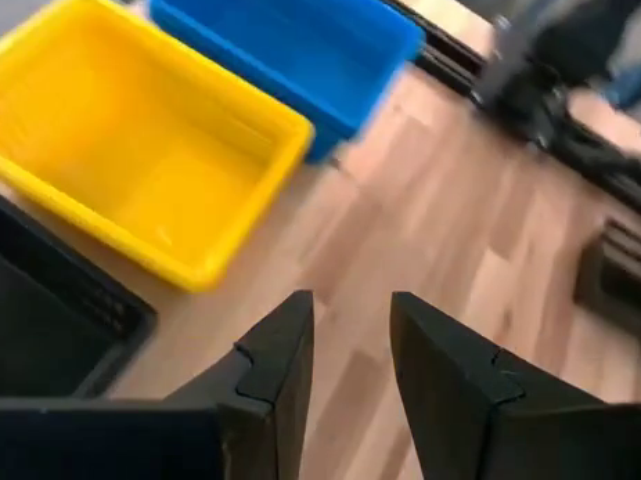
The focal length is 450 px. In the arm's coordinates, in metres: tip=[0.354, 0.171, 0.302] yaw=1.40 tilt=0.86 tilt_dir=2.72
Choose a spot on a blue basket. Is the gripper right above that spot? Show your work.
Blue basket: at (313, 42)
Where the gripper would land: (228, 421)
Gap right in the image ≈ 0.026 m
Gap up in the image ≈ 0.277 m
Image right, in the arm's axes = (cos(yaw), sin(yaw)) = (cos(1.40), sin(1.40)) = (0.170, 0.985)
Image up, in the arm's axes = (-sin(yaw), cos(yaw)) = (-0.985, 0.170)
Move = gap right * image right + gap up * image up = 0.026 * (0.170, 0.985) + 0.277 * (-0.985, 0.170) = (-0.268, 0.073) m
Goal = tip + move = (0.354, 0.171) + (-0.268, 0.073) = (0.086, 0.244) m
Length of the move = sqrt((-0.268)^2 + 0.073^2) = 0.278 m
Lined up (within 0.02 m)? 0.278 >= 0.02, so no
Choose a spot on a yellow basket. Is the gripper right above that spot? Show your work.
Yellow basket: at (139, 140)
Where the gripper would land: (228, 421)
Gap right in the image ≈ -0.089 m
Gap up in the image ≈ 0.156 m
Image right, in the arm's axes = (cos(yaw), sin(yaw)) = (cos(1.40), sin(1.40)) = (0.170, 0.985)
Image up, in the arm's axes = (-sin(yaw), cos(yaw)) = (-0.985, 0.170)
Move = gap right * image right + gap up * image up = -0.089 * (0.170, 0.985) + 0.156 * (-0.985, 0.170) = (-0.169, -0.061) m
Goal = tip + move = (0.354, 0.171) + (-0.169, -0.061) = (0.185, 0.110) m
Length of the move = sqrt((-0.169)^2 + (-0.061)^2) = 0.180 m
Lined up (within 0.02 m)? 0.180 >= 0.02, so no
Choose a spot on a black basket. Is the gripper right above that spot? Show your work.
Black basket: at (6, 321)
Where the gripper would land: (228, 421)
Gap right in the image ≈ -0.138 m
Gap up in the image ≈ 0.035 m
Image right, in the arm's axes = (cos(yaw), sin(yaw)) = (cos(1.40), sin(1.40)) = (0.170, 0.985)
Image up, in the arm's axes = (-sin(yaw), cos(yaw)) = (-0.985, 0.170)
Move = gap right * image right + gap up * image up = -0.138 * (0.170, 0.985) + 0.035 * (-0.985, 0.170) = (-0.058, -0.130) m
Goal = tip + move = (0.354, 0.171) + (-0.058, -0.130) = (0.296, 0.041) m
Length of the move = sqrt((-0.058)^2 + (-0.130)^2) = 0.142 m
Lined up (within 0.02 m)? 0.142 >= 0.02, so no
